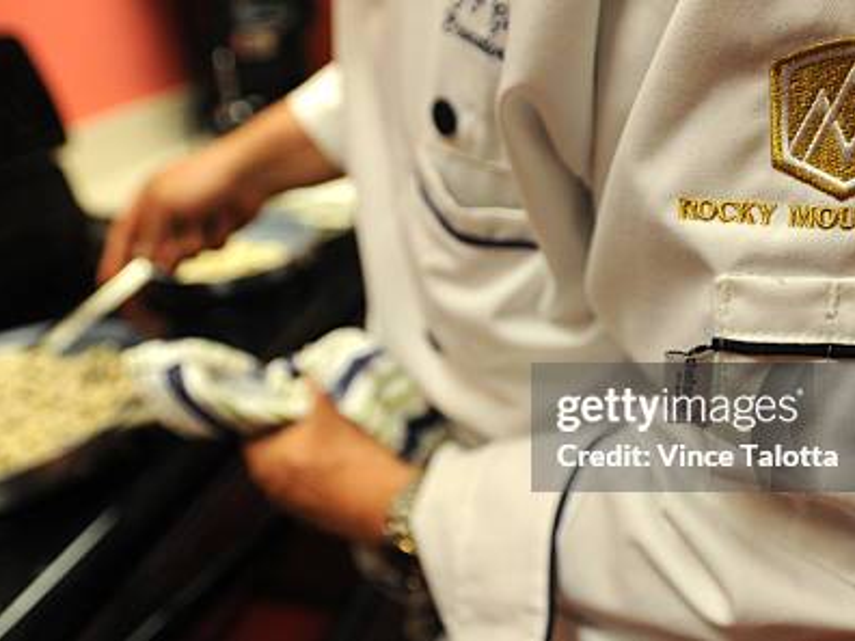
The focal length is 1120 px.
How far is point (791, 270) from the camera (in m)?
0.569
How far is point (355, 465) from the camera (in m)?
0.782
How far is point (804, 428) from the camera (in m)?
0.602
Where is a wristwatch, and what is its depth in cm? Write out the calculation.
Position in the image: (402, 521)
Endpoints: (398, 551), (409, 482)
Size in pixels = √((409 - 398)² + (551 - 482)²) = 70 px
True size ≈ 4.6 cm
Depth = focal length × true size / size in pixels = 1120 × 4.6 / 70 = 73.6 cm
